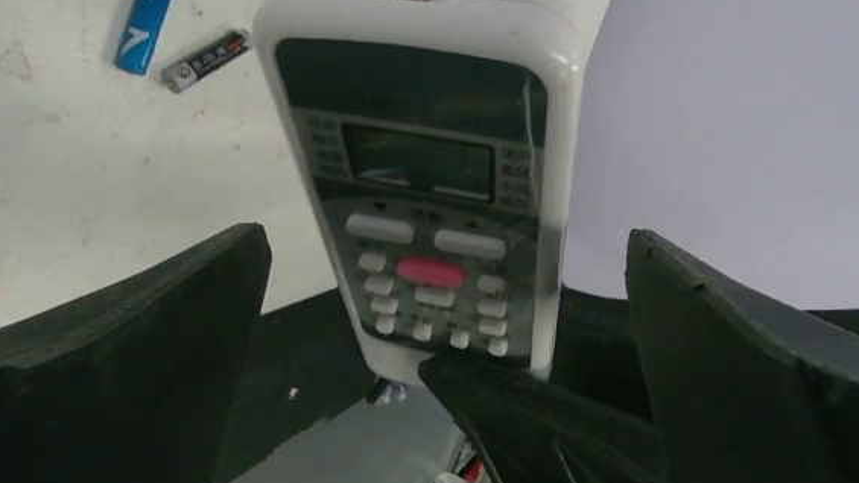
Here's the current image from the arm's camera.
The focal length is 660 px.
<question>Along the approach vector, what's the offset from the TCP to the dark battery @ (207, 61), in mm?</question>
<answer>123mm</answer>
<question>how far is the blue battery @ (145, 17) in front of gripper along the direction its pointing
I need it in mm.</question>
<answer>111mm</answer>
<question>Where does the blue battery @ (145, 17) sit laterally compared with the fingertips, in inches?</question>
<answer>Left 4.5in</answer>
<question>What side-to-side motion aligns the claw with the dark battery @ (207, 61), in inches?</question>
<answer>Left 4.1in</answer>
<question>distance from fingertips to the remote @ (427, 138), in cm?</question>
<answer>4.3cm</answer>
